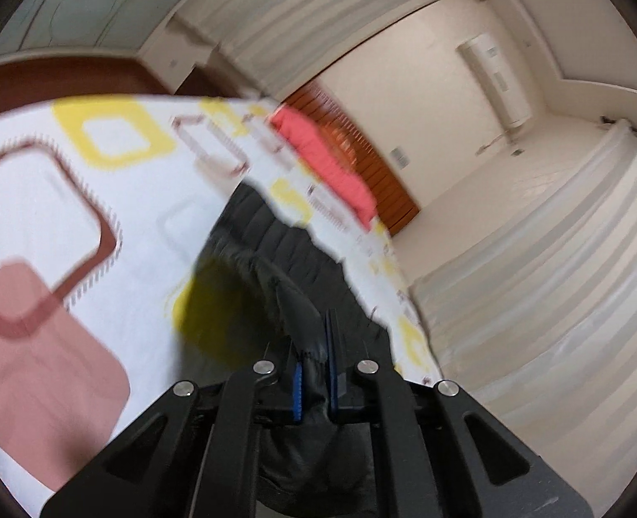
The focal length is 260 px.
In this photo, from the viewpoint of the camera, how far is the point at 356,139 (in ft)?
6.003

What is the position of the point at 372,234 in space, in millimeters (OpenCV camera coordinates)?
(351, -160, 1663)

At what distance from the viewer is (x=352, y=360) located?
0.279 ft

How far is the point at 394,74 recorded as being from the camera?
62.04 inches

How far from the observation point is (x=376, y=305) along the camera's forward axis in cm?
90.9

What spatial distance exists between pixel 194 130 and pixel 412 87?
5.952 feet

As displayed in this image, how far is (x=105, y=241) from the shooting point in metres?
0.235

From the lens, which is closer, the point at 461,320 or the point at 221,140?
the point at 221,140

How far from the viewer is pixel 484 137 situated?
1758 mm

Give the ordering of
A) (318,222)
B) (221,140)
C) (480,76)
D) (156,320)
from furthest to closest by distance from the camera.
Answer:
(480,76)
(318,222)
(221,140)
(156,320)

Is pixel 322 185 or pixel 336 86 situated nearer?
pixel 322 185

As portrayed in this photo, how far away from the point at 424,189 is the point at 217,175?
6.398 ft

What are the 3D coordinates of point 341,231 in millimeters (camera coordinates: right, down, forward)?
(100, -119, 1115)

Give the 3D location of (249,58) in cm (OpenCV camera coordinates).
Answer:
(-50.5, -148.0, 143.1)

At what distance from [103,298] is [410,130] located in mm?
2167

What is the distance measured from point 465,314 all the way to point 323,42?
2.020m

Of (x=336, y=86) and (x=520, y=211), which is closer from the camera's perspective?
(x=520, y=211)

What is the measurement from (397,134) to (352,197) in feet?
2.735

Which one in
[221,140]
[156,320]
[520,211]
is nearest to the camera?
[156,320]

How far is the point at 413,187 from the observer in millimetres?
2054

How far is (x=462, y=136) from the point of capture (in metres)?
1.790

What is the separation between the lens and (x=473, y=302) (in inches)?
43.74

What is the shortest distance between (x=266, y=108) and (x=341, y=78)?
70.3 cm
